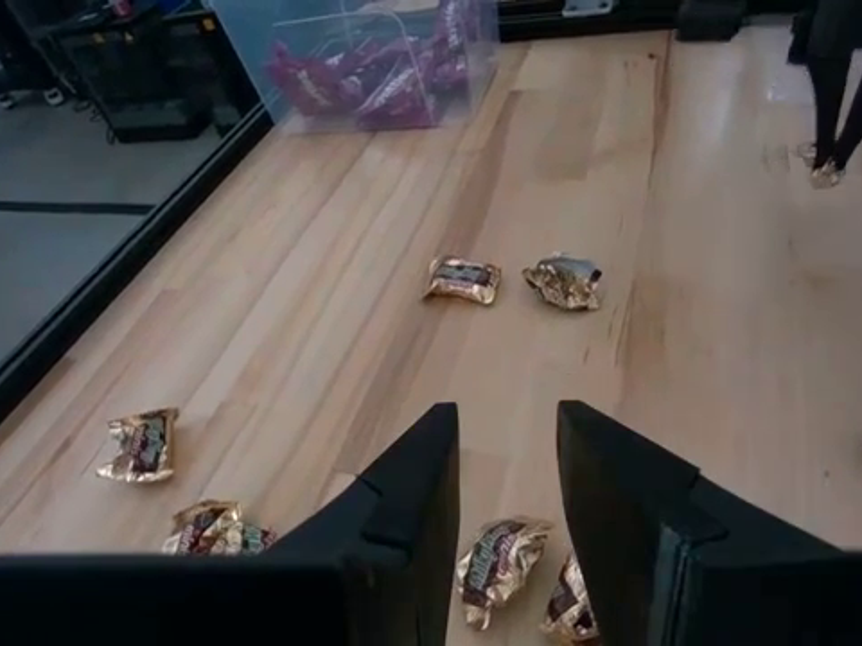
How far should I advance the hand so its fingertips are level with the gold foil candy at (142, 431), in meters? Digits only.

0.190

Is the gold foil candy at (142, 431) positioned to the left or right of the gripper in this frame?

left

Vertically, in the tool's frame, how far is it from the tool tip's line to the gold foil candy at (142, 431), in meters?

down by 0.111

